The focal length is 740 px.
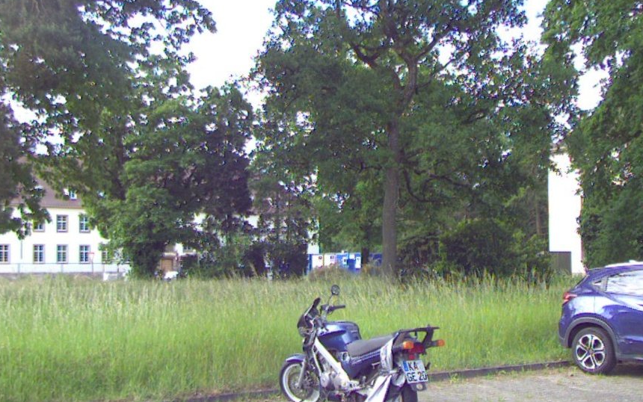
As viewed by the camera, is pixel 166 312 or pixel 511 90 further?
pixel 511 90

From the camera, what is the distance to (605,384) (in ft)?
30.8

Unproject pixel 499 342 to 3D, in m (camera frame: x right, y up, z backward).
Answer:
(2.77, -2.14, -11.58)

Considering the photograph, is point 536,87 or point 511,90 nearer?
point 536,87

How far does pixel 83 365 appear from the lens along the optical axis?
806 cm

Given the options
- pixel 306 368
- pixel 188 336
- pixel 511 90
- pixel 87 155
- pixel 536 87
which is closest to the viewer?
pixel 306 368

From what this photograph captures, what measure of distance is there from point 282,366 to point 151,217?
137ft

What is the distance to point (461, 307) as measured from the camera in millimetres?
12360

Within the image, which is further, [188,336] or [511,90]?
[511,90]

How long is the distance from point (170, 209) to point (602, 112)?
27538 millimetres

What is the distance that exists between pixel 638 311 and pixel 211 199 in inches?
1690

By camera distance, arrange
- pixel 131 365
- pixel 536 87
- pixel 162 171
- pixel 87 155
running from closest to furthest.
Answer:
pixel 131 365 → pixel 536 87 → pixel 87 155 → pixel 162 171

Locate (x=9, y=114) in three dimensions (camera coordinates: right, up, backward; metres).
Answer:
(-9.58, 2.54, -22.18)

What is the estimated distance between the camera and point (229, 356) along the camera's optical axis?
922 cm

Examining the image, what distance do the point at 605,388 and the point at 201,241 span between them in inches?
1922

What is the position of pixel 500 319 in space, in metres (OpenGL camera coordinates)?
(2.90, -1.86, -12.09)

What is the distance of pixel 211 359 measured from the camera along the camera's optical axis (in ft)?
28.9

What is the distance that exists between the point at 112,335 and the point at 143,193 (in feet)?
133

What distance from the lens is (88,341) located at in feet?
30.1

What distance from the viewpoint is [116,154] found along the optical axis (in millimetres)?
54985

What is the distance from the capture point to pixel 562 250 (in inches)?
2376

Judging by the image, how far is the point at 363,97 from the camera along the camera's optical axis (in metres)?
24.3

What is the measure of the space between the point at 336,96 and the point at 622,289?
1483cm
